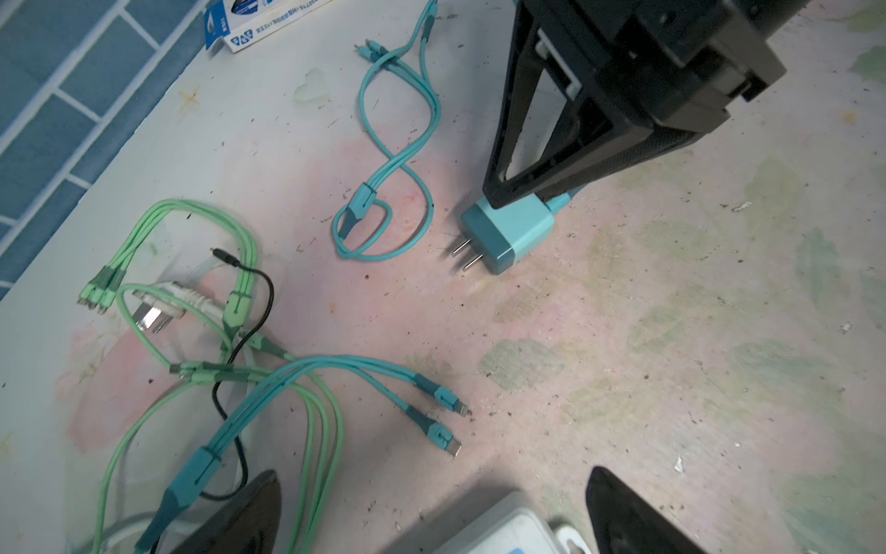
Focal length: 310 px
**If the frame were rotated by two half-turns, where would the white connector near (158, 308) sit relative to the plug near (508, 234), left or right?**
left

**Does a tool sliding straight from the plug near (508, 234) to the white connector near (158, 308) move toward the image's left edge?**
yes

